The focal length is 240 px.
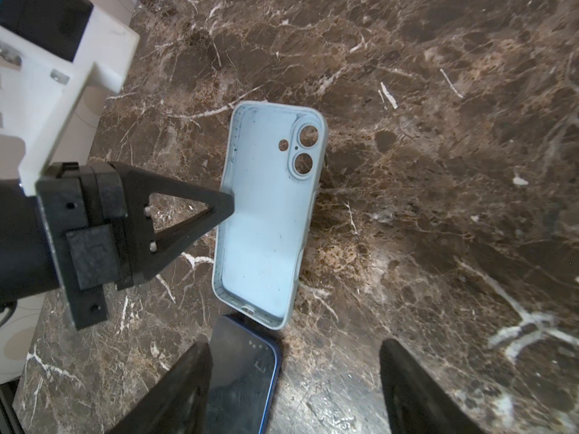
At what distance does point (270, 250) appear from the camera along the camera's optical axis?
0.184 m

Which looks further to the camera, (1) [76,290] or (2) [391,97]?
(2) [391,97]

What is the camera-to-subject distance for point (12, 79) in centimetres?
11.0

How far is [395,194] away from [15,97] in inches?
8.46

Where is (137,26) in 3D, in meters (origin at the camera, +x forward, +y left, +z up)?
(0.418, 0.258, 0.303)

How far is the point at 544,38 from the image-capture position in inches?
5.83

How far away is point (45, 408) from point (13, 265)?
1.370ft

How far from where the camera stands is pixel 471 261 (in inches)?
5.86

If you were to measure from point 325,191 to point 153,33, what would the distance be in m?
0.397

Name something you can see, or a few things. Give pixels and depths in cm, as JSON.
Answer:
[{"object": "empty case", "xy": [267, 233], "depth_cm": 18.4}]

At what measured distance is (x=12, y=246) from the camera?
0.109 metres

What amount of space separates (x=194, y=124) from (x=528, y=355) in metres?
0.350

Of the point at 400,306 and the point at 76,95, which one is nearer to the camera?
the point at 76,95

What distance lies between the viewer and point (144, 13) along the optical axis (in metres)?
0.413

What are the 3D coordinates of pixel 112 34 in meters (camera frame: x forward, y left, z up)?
(0.122, 0.088, 0.085)

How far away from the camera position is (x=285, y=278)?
180 mm

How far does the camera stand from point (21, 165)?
107 mm

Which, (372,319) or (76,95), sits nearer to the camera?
(76,95)
